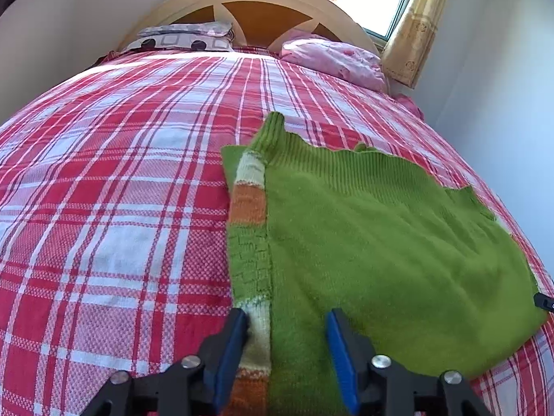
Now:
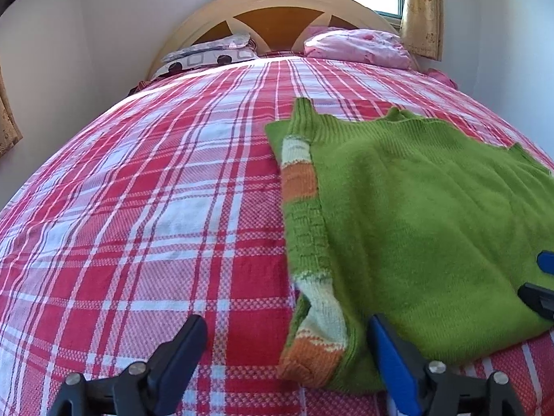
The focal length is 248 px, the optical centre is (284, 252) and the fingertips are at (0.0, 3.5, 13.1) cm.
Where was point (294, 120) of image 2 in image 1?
[260, 137]
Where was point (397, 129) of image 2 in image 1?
[357, 161]
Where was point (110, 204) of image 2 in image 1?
[48, 211]
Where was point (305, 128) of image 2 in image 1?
[267, 148]
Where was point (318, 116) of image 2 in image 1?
[284, 137]
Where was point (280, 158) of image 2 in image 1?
[234, 178]
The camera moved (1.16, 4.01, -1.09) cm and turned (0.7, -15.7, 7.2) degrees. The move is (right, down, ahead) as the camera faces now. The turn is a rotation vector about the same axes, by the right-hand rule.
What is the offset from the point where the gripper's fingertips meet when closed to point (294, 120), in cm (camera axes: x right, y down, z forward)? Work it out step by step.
Match in image 1: (260, 137)
Lens distortion: too large to triangulate
Depth by eye ≈ 21.6 cm
Right of the camera ≈ 1.0 cm
Down from the camera ≈ -12.8 cm
From the fingertips = (right, down, depth) - fingertips = (1.0, -12.8, 21.6) - (0.0, 3.5, 13.1) = (1.0, -16.3, 8.5) cm
Between the fingers? no
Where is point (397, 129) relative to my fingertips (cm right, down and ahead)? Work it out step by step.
Match in image 1: (357, 161)
Lens distortion: too large to triangulate
Depth by eye ≈ 23.8 cm
Right of the camera ≈ 13.0 cm
Down from the camera ≈ -14.2 cm
From the fingertips = (right, down, depth) - fingertips = (13.0, -14.2, 23.8) - (0.0, 3.5, 13.1) = (13.0, -17.7, 10.7) cm
Between the fingers? no
